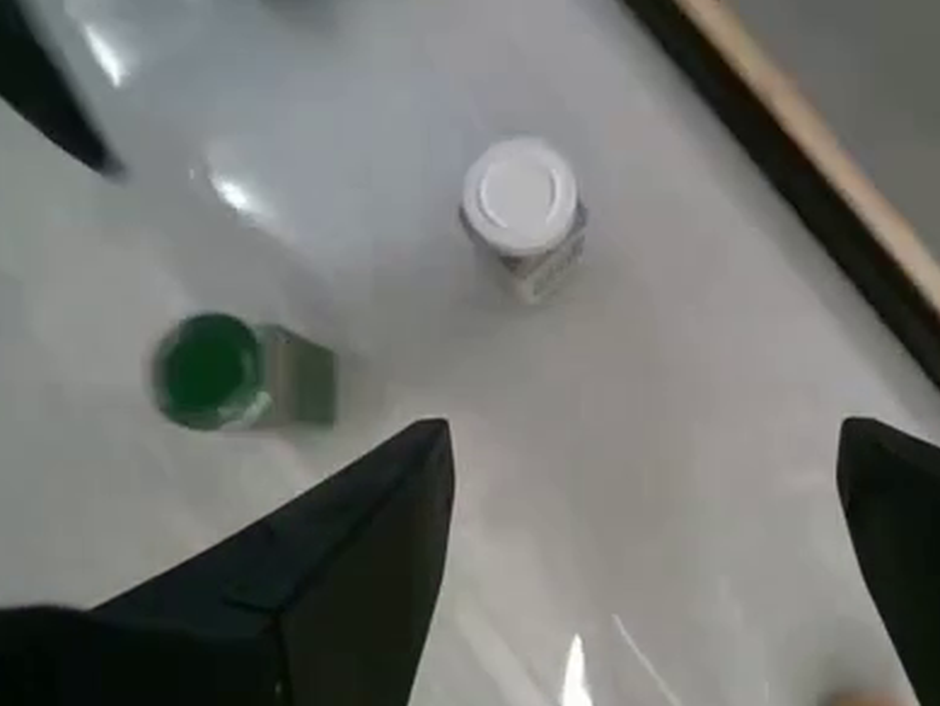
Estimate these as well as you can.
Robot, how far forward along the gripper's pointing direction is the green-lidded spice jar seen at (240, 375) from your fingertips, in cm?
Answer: 16.7 centimetres
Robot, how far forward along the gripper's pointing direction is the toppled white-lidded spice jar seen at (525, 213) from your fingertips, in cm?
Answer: 20.6 centimetres
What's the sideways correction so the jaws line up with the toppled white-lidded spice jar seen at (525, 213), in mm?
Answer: left 32 millimetres
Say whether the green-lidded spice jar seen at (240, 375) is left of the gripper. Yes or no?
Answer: yes
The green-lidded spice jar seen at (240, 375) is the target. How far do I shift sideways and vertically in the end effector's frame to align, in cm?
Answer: left 13.6 centimetres / down 6.7 centimetres
